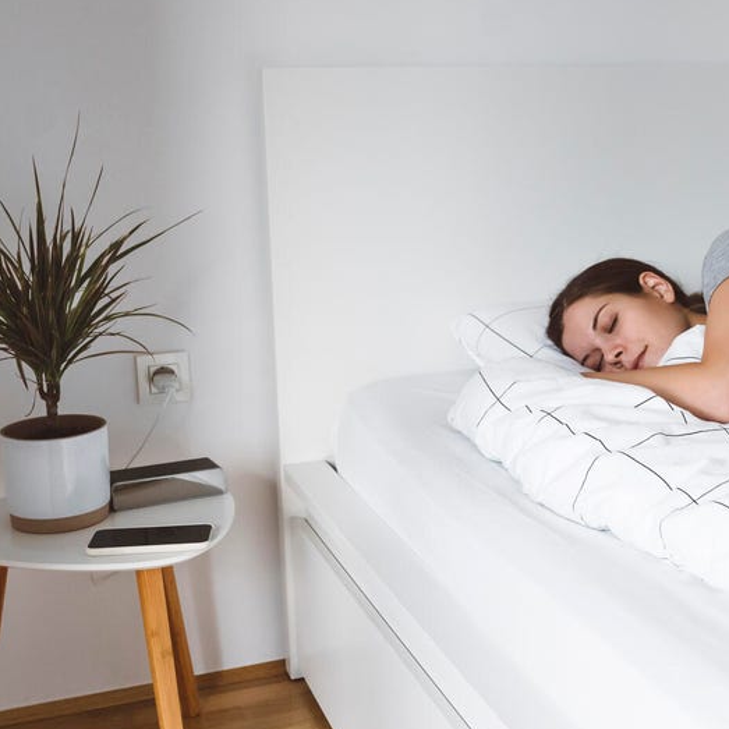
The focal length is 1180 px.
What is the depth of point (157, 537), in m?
1.647
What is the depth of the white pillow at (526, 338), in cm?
199.2
